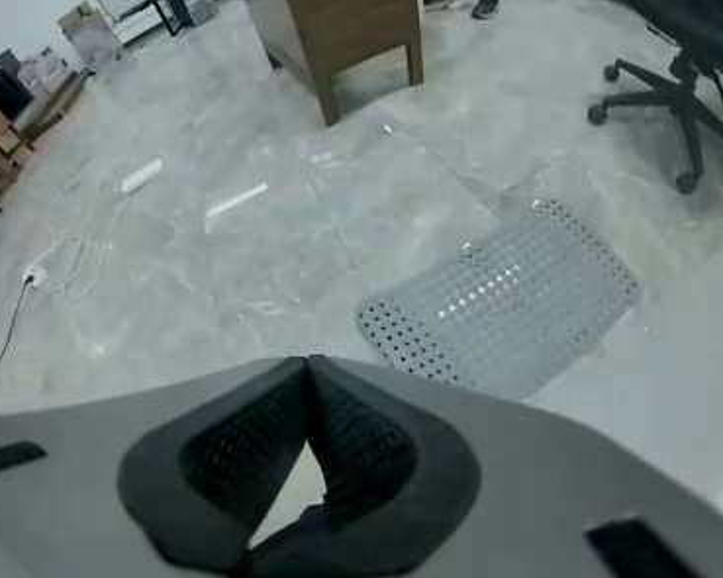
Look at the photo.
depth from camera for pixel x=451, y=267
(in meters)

0.734 meters.

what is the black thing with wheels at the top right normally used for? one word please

sitting

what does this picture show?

a wrist or gripper camera looks down past dark gripper fingers at a shiny grey floor with furniture and a few other things on it.

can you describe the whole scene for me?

the view looks down at a glossy, marble-look grey floor in an indoor room, with a gripper filling the bottom of the frame. a translucent mat with holes lies on the floor, and there's a brown wooden piece of furniture at the top and a black wheeled chair base at the top right. white cables and a power strip are on the left, with some clutter in the far corner.

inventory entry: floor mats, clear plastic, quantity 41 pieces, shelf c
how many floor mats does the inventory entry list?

it lists 41 pieces.

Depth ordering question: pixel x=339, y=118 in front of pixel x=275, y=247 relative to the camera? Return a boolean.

False

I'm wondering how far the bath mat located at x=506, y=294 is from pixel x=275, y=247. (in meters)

Around 0.617 meters, point to point.

